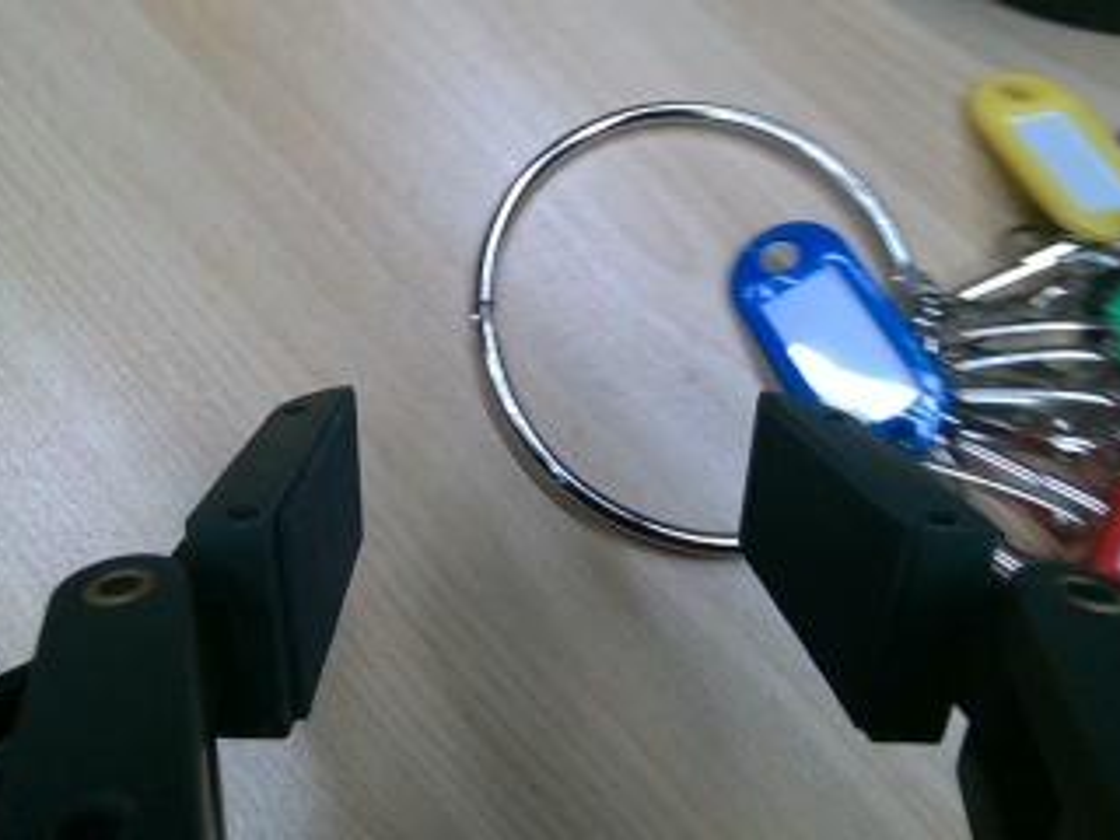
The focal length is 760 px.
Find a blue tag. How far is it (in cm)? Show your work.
Location: (834, 334)
Endpoints: (757, 236), (921, 454)
Apparent span = sqrt((921 - 757)**2 + (454 - 236)**2) = 273 px
Actual span ~ 4.8 cm
Distance = focal length * actual span / apparent span = 760 * 4.8 / 273 = 13.4 cm
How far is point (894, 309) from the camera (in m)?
0.130
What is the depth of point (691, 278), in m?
0.143
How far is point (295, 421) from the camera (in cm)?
9.2
